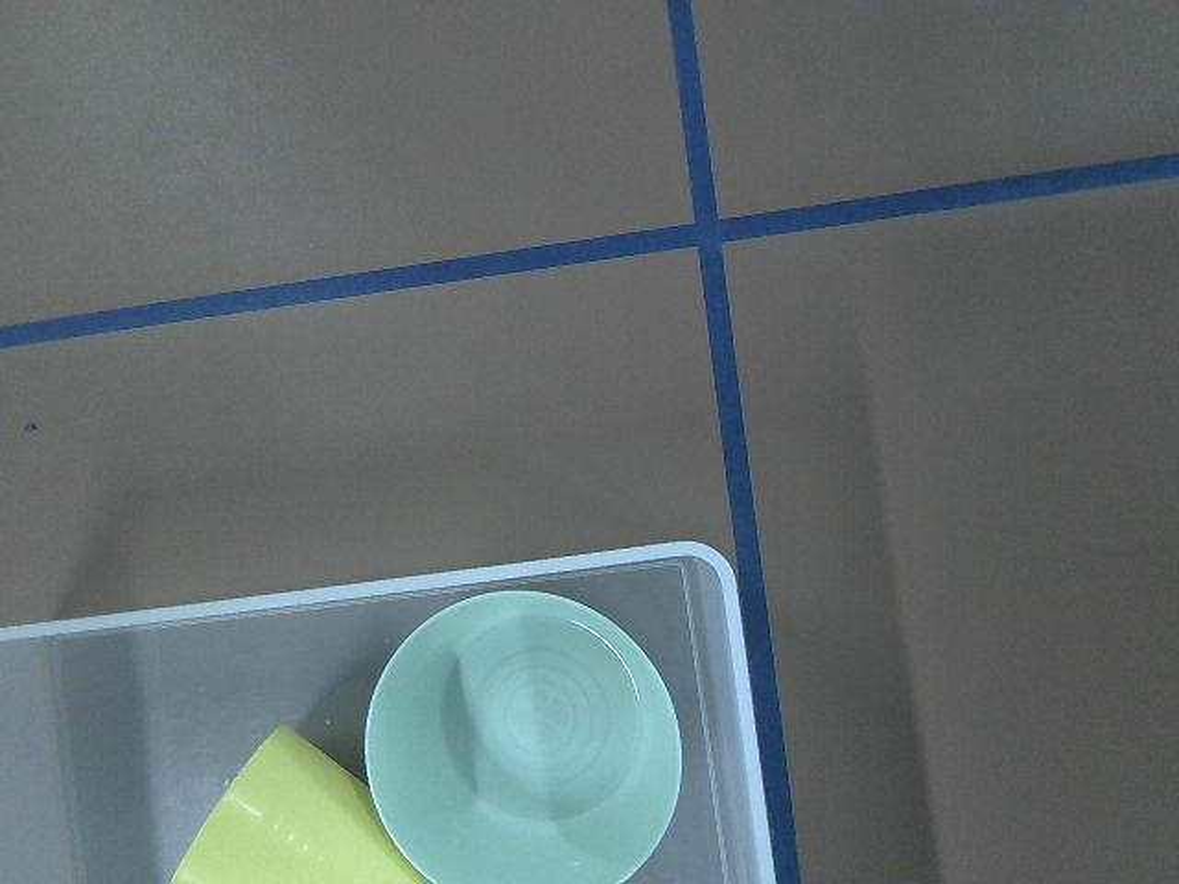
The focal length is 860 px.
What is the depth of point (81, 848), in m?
0.382
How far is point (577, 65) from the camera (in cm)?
37.0
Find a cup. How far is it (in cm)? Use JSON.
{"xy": [279, 824], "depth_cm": 32.7}
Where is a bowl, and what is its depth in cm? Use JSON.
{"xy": [524, 735], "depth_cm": 35.3}
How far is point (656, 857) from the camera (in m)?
0.356
